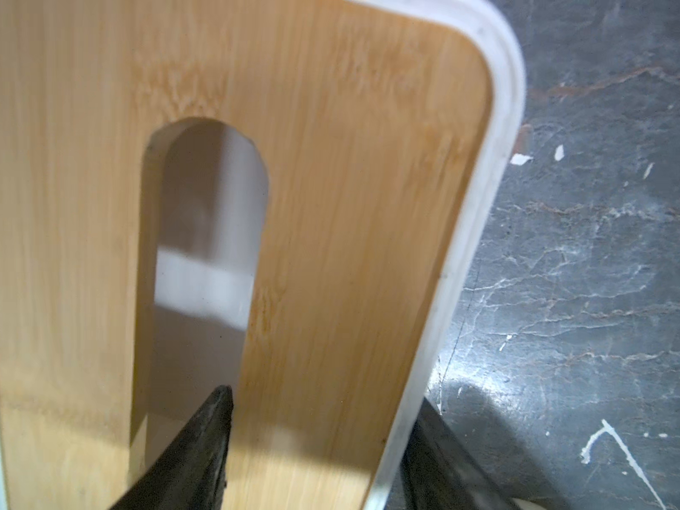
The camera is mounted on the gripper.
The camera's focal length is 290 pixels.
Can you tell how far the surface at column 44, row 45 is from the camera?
~5.7 centimeters
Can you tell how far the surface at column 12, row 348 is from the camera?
~7.1 centimeters
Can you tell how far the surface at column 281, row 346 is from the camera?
~7.2 centimeters
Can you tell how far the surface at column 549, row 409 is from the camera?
~14.8 centimeters
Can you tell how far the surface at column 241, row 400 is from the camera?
~7.5 centimeters
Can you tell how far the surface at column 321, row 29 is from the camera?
~5.9 centimeters
